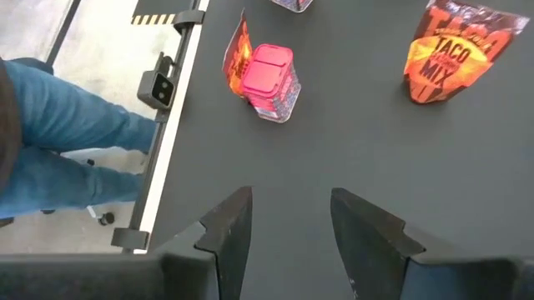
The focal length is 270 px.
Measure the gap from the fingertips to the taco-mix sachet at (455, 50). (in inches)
roughly 10.7 inches
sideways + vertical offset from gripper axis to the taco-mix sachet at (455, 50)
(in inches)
right: 7.0 inches, up: 2.2 inches
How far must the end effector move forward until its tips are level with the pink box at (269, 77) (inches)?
roughly 8.8 inches
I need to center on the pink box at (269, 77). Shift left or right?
left
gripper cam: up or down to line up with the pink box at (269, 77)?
up
